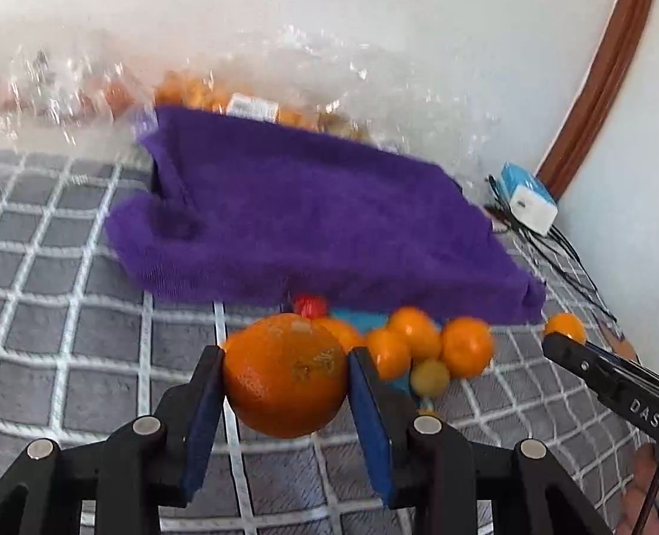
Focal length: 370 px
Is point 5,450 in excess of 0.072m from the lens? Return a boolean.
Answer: true
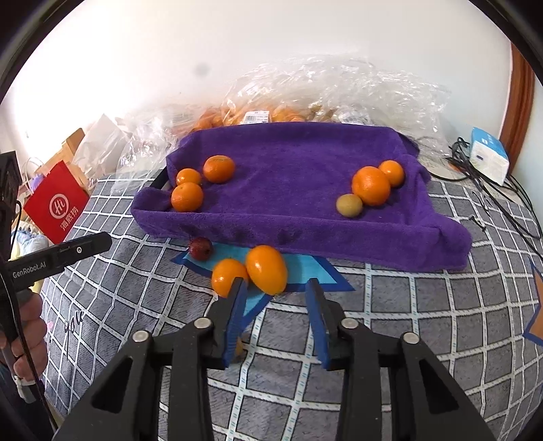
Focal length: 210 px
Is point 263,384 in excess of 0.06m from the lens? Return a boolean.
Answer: true
